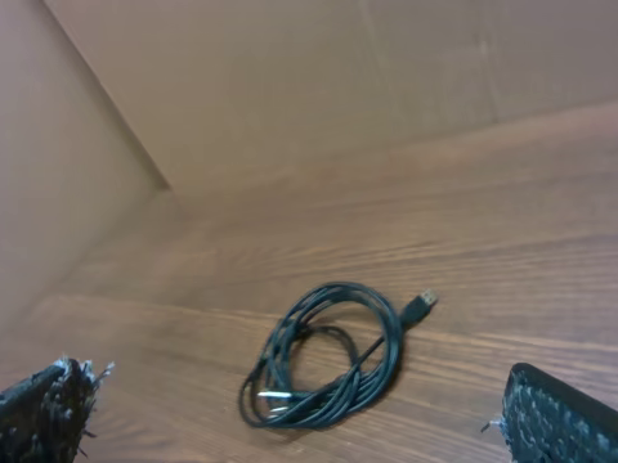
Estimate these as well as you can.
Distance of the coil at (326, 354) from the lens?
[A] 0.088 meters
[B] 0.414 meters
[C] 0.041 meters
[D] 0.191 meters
[B]
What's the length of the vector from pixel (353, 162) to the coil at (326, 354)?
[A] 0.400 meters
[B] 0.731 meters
[A]
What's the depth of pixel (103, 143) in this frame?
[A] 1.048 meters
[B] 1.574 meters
[A]
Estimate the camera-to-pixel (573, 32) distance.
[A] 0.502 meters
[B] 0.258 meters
[A]
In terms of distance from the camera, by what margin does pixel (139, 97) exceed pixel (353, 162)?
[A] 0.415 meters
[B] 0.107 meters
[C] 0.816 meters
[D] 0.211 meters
[D]
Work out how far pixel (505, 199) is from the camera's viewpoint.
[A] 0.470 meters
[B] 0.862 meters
[A]
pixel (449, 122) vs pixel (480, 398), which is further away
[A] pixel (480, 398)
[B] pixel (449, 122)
[B]
